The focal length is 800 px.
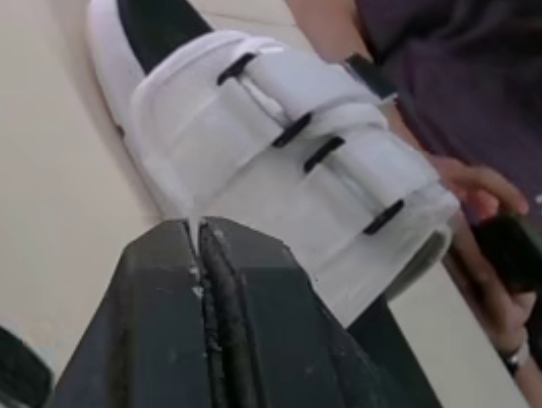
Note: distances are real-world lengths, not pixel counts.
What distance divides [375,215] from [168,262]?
18.6cm

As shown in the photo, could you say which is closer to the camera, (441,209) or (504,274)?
(441,209)

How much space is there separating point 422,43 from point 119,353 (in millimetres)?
999

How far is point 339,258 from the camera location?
10.43 inches

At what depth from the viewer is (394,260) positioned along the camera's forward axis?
268 millimetres

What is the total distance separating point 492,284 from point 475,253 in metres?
0.033

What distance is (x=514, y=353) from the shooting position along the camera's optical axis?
35.64 inches

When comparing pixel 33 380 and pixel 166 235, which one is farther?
pixel 33 380

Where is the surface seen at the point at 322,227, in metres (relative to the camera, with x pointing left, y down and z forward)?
(-0.015, 0.007, 0.265)

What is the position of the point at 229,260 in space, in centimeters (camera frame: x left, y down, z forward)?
(0.4, 0.6, 8.2)

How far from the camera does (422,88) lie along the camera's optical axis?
97.7 centimetres

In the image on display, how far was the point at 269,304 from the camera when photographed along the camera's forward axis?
75mm

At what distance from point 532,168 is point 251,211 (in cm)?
77.5

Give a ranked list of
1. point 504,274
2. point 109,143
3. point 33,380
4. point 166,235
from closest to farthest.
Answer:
point 166,235
point 33,380
point 109,143
point 504,274

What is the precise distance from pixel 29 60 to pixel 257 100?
0.075 m

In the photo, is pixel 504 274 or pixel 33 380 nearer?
pixel 33 380

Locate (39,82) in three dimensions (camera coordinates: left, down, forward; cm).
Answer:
(7.3, -3.9, 24.8)

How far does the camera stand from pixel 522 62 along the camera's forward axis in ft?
3.411

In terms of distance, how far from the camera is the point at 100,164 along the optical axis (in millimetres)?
257

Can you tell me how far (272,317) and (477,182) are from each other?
749 mm

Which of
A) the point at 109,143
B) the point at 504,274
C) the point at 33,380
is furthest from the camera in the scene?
the point at 504,274

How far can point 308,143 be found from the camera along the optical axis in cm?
26.8

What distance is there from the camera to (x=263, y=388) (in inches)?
2.59
